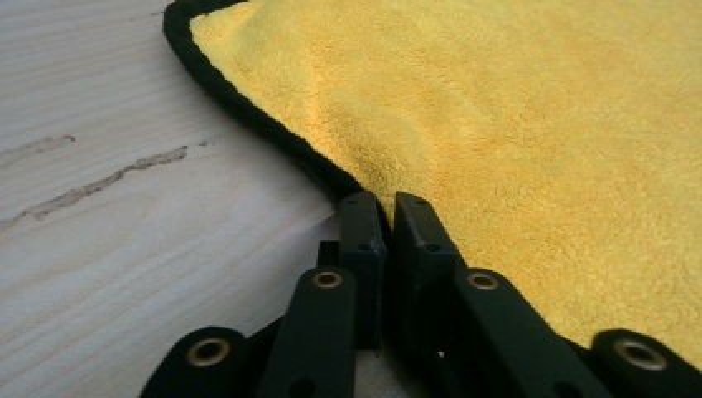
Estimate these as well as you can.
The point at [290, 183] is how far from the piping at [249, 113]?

~2.8 centimetres

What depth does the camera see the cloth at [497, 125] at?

~15.1 centimetres

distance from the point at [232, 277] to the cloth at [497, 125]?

~12.0 centimetres

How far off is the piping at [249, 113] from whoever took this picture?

~12.3 centimetres

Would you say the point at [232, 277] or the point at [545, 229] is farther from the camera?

the point at [545, 229]

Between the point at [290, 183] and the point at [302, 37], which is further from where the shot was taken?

the point at [302, 37]

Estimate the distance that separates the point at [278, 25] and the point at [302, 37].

~1.2 centimetres

